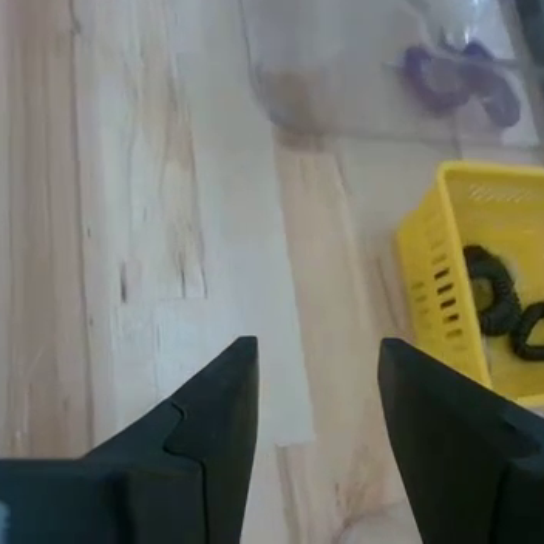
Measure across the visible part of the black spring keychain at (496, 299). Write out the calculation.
Physical size: about 4.9 cm
Endpoints: (485, 248), (504, 334)
Size in the image = sqrt((504 - 485)^2 + (334 - 248)^2) = 88 px
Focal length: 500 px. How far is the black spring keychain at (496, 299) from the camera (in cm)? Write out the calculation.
Depth = focal length * physical size / size in the image = 500 * 4.9 / 88 = 27.8 cm
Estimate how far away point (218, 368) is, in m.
0.088
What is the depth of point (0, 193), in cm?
21.0
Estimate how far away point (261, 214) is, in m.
0.254
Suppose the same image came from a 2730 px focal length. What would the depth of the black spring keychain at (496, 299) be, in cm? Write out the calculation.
Depth = focal length * physical size / size in the image = 2730 * 4.9 / 88 = 152.0 cm
